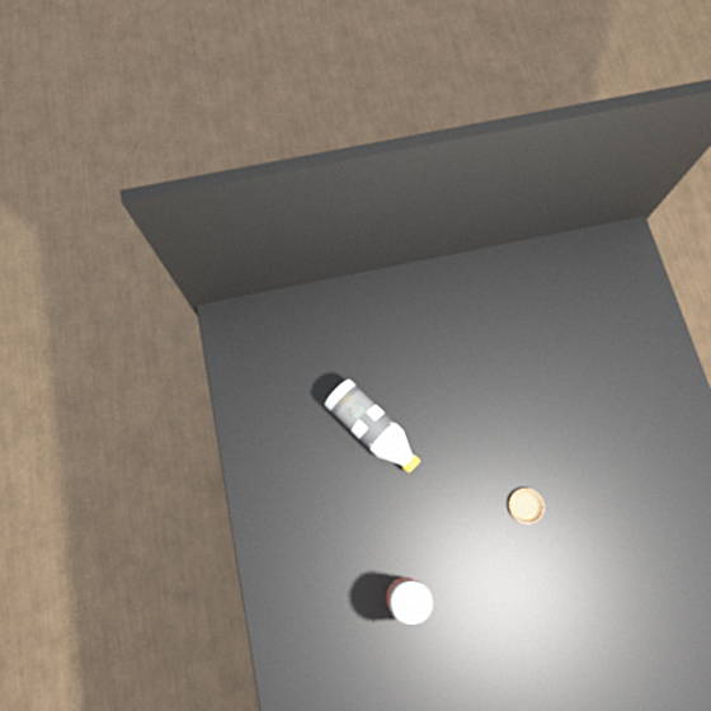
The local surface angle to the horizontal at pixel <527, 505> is 0 deg.
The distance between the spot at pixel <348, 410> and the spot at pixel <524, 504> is 350 mm.
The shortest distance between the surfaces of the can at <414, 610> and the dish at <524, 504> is 196 mm.
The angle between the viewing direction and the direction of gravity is 17 deg.
